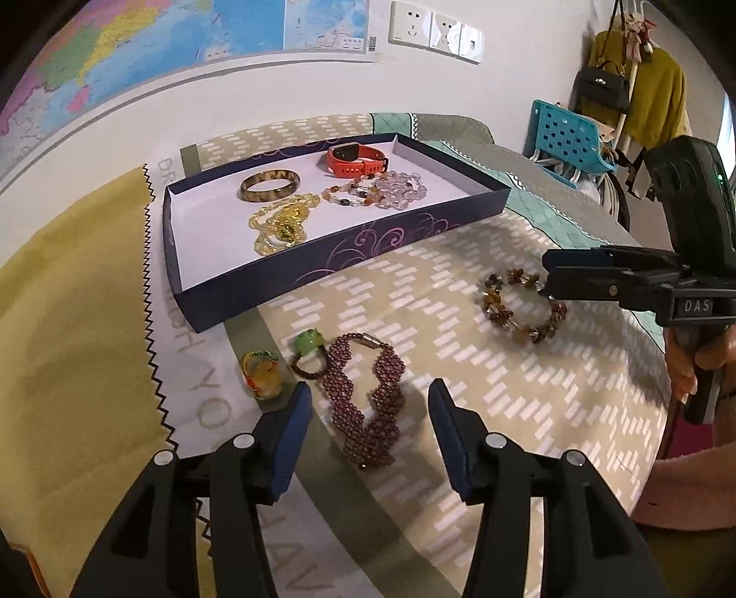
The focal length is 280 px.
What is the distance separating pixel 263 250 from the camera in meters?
0.187

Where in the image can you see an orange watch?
(354,159)

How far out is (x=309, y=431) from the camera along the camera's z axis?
117 millimetres

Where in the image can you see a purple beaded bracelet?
(368,405)

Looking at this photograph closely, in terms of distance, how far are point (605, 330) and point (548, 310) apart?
6.1 cm

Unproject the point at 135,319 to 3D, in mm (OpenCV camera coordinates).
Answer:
(-158, 1, 144)

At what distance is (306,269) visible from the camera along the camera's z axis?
0.164 meters

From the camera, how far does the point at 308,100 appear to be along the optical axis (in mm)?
316

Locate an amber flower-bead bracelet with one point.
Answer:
(525,299)

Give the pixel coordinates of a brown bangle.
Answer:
(270,185)

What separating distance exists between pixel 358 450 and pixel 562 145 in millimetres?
953

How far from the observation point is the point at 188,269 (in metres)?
0.174

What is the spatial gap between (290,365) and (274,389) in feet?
0.057

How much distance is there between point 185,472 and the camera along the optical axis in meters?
0.062

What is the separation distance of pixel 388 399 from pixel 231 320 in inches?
3.91

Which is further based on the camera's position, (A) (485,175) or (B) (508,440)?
(A) (485,175)

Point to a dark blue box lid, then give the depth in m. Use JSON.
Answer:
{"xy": [350, 249], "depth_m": 0.173}

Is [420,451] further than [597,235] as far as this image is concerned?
No

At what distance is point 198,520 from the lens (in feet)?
0.267

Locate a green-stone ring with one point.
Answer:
(311, 352)

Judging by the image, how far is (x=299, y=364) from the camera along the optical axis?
0.138 m

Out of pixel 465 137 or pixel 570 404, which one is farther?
pixel 465 137

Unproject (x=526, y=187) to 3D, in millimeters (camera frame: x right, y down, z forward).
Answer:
(222, -183, 321)
